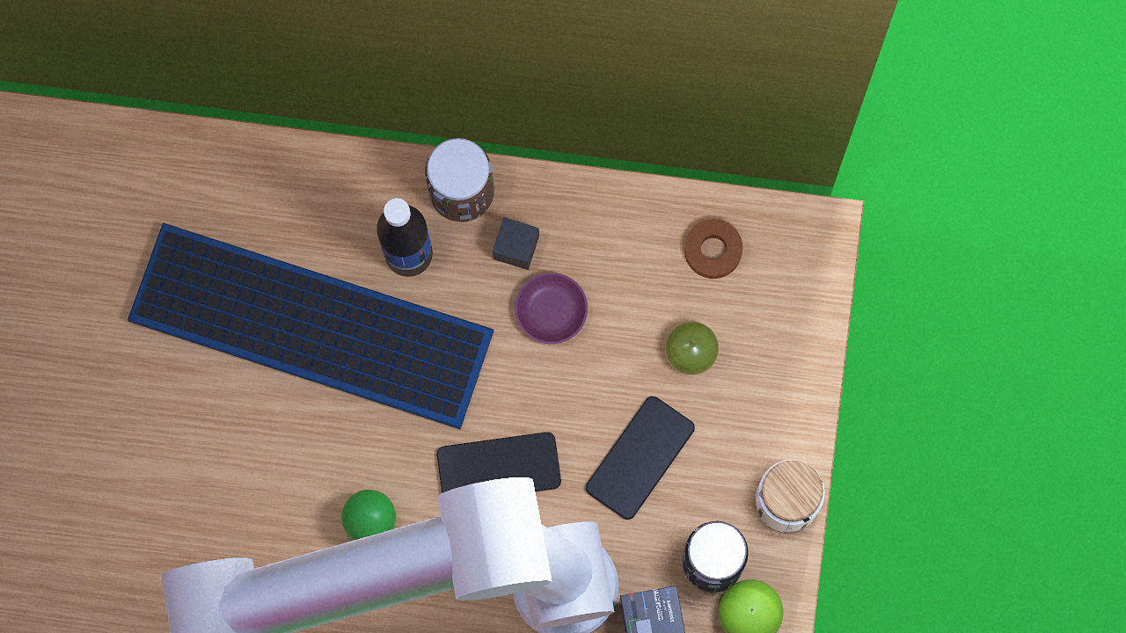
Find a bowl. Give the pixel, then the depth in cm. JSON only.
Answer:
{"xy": [551, 308], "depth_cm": 362.5}

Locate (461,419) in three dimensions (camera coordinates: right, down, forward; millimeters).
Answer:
(-124, 127, 3589)

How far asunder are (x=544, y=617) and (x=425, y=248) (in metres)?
0.486

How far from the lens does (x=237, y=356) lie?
361.6 cm

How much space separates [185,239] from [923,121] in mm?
1471

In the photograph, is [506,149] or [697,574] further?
[506,149]

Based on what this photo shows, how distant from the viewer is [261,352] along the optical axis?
11.826ft

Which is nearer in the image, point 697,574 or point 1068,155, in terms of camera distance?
point 697,574

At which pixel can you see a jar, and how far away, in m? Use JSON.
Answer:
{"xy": [714, 556], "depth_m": 3.446}

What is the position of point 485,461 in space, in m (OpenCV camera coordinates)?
(-0.095, 0.177, 3.585)

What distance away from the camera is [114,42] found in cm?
435.6

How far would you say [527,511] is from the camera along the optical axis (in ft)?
9.646

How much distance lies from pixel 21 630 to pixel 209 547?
0.815 ft

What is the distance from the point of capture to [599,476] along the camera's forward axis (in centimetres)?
358.0

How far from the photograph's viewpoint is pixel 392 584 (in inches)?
117.22

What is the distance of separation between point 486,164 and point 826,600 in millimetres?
1250

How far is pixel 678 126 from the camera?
4.393 m

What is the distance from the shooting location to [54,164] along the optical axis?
367.0 centimetres
